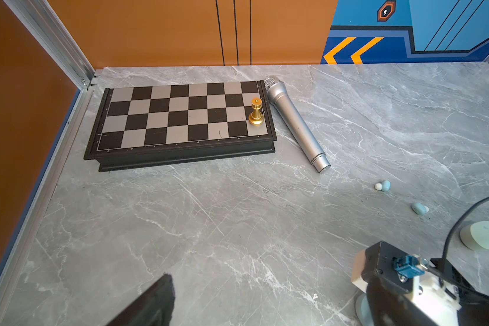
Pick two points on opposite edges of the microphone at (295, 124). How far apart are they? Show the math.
Real size ~ 22.6 cm
Edge pixels: (267, 77), (322, 170)
Size in pixels = sqrt((322 - 267)**2 + (170 - 77)**2) = 108 px
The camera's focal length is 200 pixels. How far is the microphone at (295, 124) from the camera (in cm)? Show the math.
Distance from the camera = focal length * real size / size in pixels = 200 * 22.6 / 108 = 41.9 cm
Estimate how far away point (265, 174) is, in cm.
37.0
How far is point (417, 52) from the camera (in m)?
0.600
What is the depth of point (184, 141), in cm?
34.6
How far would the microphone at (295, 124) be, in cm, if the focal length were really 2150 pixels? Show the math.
Distance from the camera = focal length * real size / size in pixels = 2150 * 22.6 / 108 = 449.9 cm
